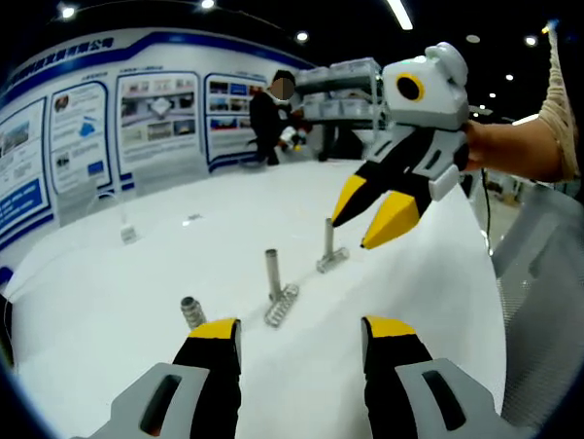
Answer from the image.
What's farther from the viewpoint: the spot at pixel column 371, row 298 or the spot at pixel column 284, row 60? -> spot at pixel column 284, row 60
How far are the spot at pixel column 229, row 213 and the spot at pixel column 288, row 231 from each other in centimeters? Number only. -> 17.6
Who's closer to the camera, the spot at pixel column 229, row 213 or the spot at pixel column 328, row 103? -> spot at pixel column 229, row 213
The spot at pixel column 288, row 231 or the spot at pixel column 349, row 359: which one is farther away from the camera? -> spot at pixel column 288, row 231
